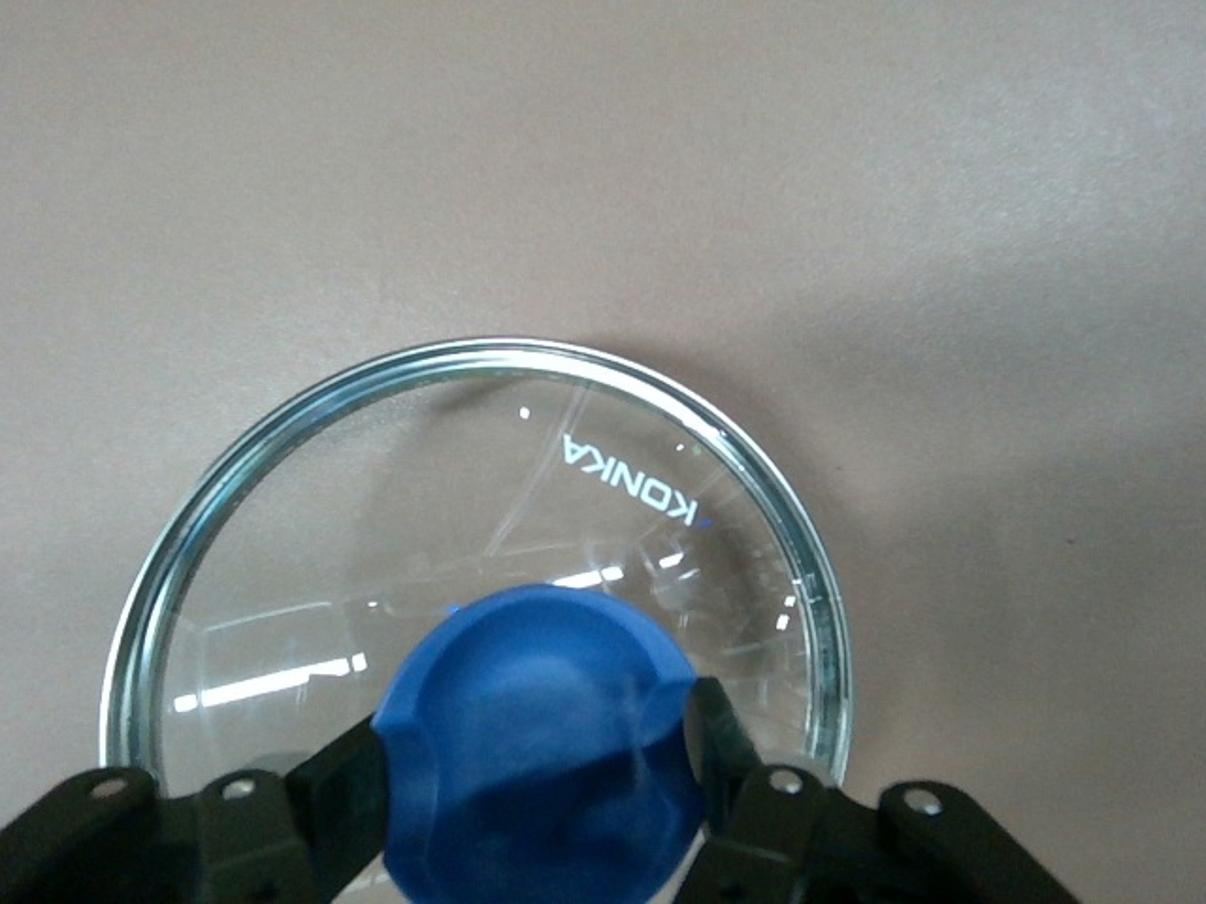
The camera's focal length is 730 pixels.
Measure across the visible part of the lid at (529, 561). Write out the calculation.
Real span ≈ 15.7 cm
Endpoints: (141, 571), (823, 555)
Span in the image = √((823 − 141)² + (571 − 555)²) = 682 px
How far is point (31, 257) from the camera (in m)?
0.218
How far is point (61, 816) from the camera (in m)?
0.093
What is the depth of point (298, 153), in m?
0.211
